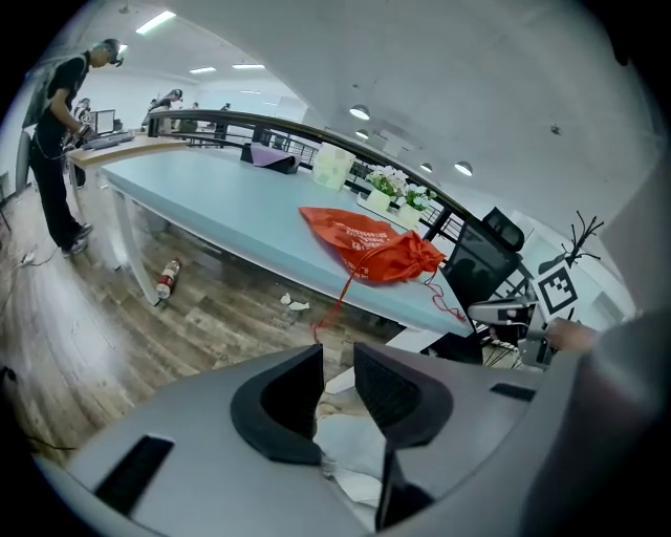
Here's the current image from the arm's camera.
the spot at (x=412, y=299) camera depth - 257mm
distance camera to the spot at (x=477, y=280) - 877mm
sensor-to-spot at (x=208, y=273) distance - 899mm
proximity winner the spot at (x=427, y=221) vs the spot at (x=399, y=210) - The spot at (x=399, y=210)
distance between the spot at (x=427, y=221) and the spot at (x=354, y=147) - 690mm
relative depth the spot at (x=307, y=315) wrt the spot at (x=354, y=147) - 212mm
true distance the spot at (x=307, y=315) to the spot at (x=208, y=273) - 745mm
